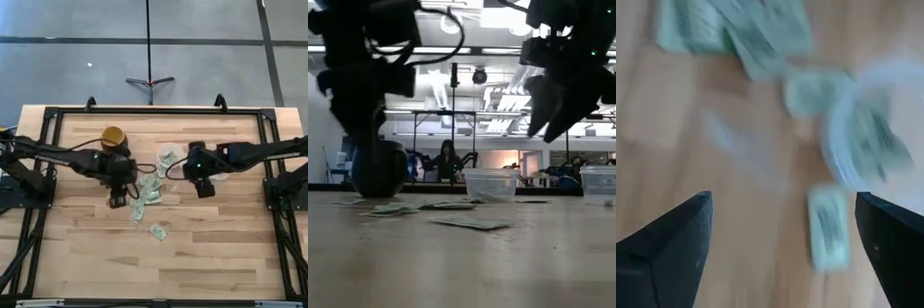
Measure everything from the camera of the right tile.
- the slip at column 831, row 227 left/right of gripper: Right
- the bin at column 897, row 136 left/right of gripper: Right
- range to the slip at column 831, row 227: 22.1 centimetres
